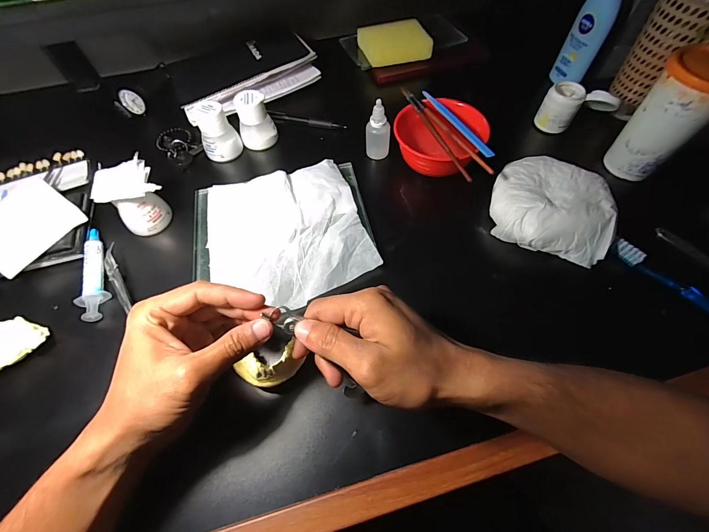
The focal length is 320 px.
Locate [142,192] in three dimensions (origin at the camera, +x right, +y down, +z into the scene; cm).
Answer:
(-21.9, -7.5, 33.4)

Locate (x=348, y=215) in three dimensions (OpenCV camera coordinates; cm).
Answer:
(-0.7, -5.6, 35.9)

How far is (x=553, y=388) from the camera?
21.3 centimetres

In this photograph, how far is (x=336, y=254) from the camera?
1.125ft

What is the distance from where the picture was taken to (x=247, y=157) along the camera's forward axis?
18.46 inches

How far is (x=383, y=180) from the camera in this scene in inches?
17.58

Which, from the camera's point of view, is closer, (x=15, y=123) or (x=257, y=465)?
(x=257, y=465)

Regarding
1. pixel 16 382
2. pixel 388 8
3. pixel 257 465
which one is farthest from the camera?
pixel 388 8

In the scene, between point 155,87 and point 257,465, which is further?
point 155,87

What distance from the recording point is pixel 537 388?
21.2 cm

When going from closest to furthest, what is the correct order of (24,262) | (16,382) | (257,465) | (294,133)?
(257,465)
(16,382)
(24,262)
(294,133)

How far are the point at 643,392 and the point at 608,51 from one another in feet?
1.620

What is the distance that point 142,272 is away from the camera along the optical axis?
15.33 inches

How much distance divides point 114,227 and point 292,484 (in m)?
0.349

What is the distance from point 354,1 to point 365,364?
606 mm

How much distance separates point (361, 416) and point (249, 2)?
23.43 inches

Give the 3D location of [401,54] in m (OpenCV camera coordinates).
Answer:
(0.076, -0.339, 0.519)

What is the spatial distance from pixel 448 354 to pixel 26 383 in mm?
390

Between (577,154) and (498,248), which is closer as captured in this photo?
(498,248)

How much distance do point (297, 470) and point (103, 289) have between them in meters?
0.275

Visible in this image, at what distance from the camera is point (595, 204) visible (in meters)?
0.338

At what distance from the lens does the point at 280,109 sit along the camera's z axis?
51.8 centimetres

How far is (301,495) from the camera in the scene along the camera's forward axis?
25.7 centimetres
